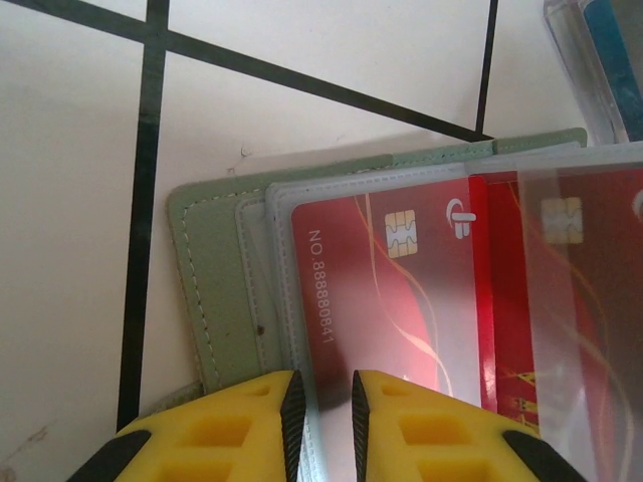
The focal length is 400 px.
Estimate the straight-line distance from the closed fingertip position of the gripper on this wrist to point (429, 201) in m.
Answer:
0.051

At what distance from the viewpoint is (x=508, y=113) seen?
13.7 centimetres

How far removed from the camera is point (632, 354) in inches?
3.15

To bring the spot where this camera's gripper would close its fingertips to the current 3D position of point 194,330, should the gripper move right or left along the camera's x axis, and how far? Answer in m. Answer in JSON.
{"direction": "left", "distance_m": 0.028}

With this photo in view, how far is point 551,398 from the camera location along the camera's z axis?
0.100 metres

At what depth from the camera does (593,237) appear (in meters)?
0.081

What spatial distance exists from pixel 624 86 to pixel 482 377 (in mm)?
131

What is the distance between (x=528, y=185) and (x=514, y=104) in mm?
65

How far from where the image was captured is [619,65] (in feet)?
0.490

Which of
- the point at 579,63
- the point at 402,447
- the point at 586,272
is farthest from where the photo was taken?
the point at 579,63

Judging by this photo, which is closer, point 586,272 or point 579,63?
point 586,272

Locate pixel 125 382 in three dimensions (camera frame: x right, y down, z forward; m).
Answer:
(-0.038, 0.027, 0.078)

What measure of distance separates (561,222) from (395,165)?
0.143ft

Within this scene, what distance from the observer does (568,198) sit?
82mm

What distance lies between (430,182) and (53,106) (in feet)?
0.257

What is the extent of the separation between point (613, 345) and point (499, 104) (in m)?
0.085

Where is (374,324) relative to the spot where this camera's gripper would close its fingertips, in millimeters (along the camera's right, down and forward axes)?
(12, -15, 2)

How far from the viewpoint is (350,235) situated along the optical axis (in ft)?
0.295

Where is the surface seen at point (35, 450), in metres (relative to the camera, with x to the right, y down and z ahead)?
(-0.051, 0.037, 0.071)

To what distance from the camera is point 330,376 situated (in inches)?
3.66

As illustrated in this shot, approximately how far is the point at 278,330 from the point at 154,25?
0.068 m

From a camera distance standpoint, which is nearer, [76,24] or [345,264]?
[76,24]

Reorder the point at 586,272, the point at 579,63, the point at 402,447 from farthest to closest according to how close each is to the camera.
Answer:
the point at 579,63, the point at 586,272, the point at 402,447

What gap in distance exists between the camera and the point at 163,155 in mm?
78

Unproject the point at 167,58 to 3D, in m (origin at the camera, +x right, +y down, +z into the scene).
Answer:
(-0.029, -0.036, 0.076)

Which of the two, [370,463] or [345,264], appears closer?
[370,463]

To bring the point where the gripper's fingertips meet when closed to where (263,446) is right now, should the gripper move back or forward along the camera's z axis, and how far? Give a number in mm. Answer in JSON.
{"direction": "back", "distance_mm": 34}
